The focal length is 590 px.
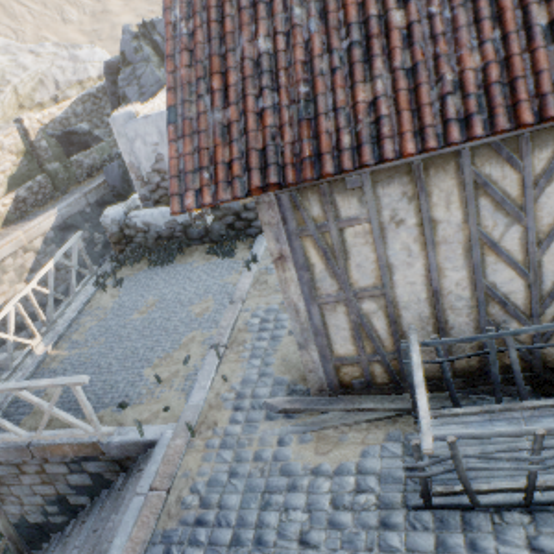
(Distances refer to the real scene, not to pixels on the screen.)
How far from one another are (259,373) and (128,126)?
7.62 meters

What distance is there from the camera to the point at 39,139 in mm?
23950

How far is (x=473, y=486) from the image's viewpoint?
5.90m

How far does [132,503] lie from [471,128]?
5.39 metres

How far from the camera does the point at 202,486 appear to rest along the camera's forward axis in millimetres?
6888

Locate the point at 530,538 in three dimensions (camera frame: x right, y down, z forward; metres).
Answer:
(2.17, 2.33, 5.49)

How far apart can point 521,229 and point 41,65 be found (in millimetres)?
32019

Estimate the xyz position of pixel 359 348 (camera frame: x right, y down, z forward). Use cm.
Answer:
(92, 89, 736)

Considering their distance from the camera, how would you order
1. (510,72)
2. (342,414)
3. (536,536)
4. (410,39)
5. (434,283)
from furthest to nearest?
(342,414) > (434,283) > (410,39) > (510,72) > (536,536)

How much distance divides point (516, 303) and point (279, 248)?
2513 mm

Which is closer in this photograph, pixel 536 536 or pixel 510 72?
pixel 536 536

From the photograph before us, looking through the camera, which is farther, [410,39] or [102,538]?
[102,538]

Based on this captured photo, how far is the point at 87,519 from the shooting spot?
325 inches

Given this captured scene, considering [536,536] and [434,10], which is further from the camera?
[434,10]

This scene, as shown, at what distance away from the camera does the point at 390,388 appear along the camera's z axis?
7.56 metres

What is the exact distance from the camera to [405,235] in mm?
6658

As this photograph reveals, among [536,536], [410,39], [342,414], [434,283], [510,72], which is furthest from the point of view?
[342,414]

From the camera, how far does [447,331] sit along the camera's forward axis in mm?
7124

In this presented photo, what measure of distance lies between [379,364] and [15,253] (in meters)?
16.4

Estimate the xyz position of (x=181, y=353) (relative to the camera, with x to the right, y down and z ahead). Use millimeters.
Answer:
(-1635, 1318, 9844)

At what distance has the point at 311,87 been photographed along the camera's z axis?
262 inches

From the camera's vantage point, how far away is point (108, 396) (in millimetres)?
9228

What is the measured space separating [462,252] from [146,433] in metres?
4.64
